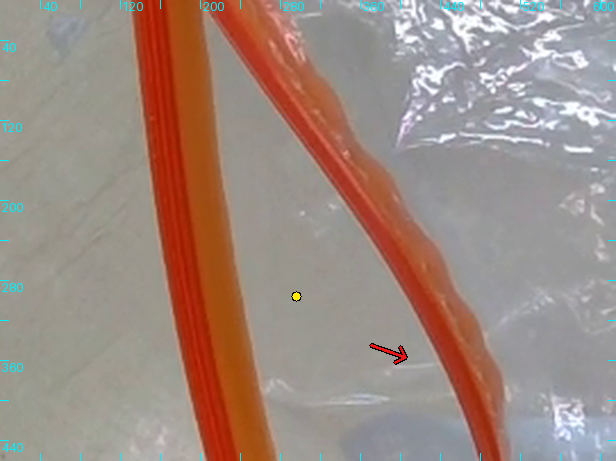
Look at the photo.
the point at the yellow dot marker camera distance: 31.7 cm
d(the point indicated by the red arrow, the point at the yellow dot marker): 4.1 cm
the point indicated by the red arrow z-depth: 29.8 cm
